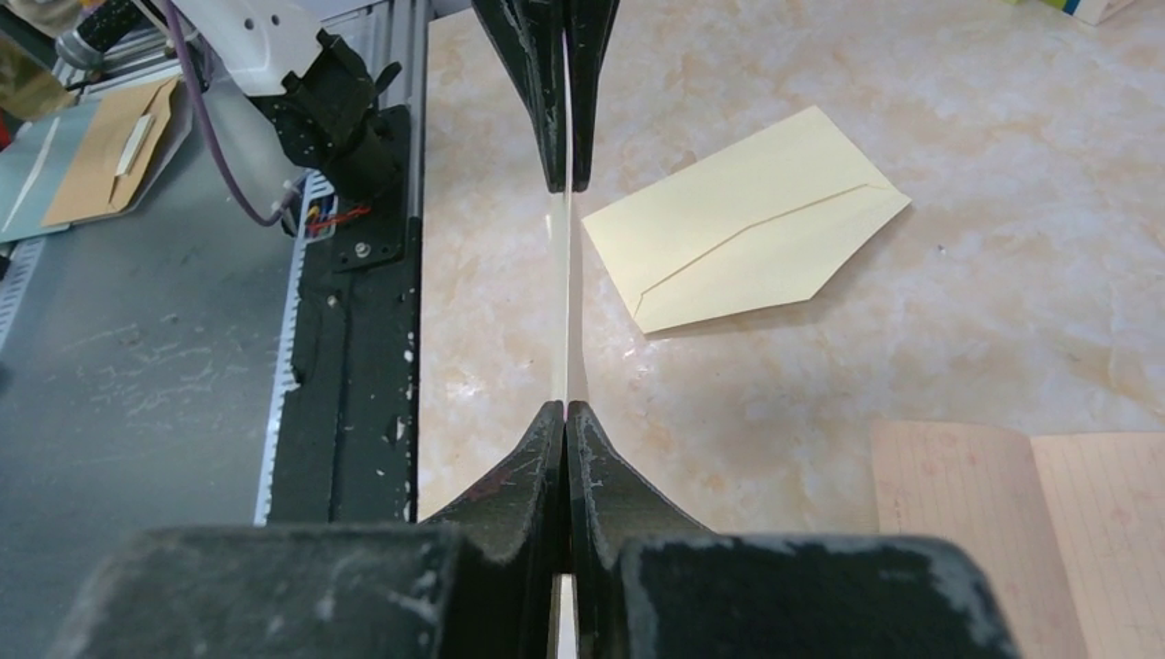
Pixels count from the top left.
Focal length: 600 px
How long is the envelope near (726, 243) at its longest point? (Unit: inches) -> About 8.6 in
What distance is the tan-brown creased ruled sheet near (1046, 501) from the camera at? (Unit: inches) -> About 13.0 in
